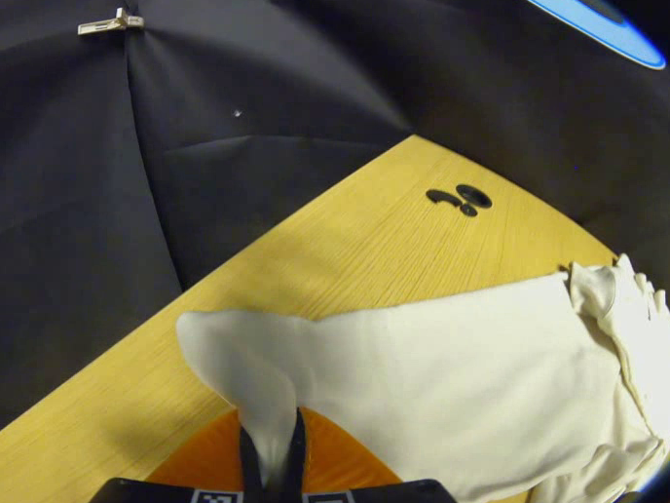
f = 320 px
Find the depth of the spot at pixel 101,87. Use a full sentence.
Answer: The spot at pixel 101,87 lies at roughly 302 mm from the camera.
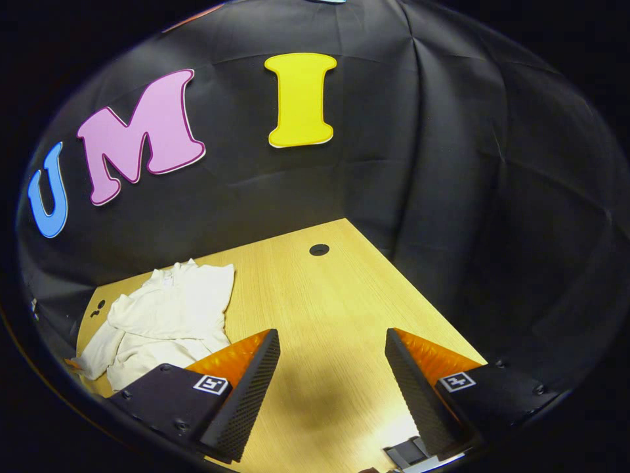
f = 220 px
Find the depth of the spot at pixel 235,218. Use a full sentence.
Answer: The spot at pixel 235,218 lies at roughly 582 mm from the camera.
